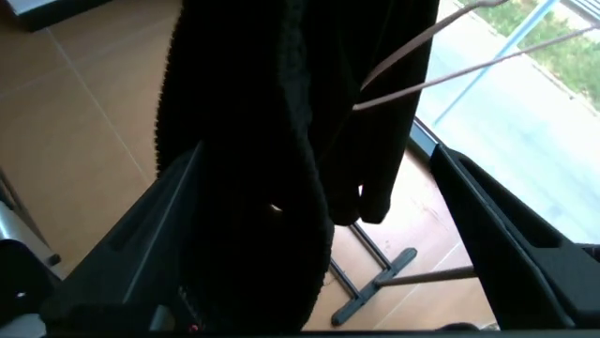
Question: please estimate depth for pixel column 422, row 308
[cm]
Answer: about 109.3 centimetres

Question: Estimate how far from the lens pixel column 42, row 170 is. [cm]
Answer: about 117.5 centimetres

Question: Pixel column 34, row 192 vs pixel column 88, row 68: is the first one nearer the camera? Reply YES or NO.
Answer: YES

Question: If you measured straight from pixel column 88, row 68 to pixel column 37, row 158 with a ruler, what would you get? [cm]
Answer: about 47.4 centimetres

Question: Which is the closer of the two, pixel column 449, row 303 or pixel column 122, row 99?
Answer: pixel column 449, row 303

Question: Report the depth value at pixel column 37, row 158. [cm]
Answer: about 119.3 centimetres

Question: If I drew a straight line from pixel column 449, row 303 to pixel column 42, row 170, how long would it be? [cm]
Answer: about 163.9 centimetres

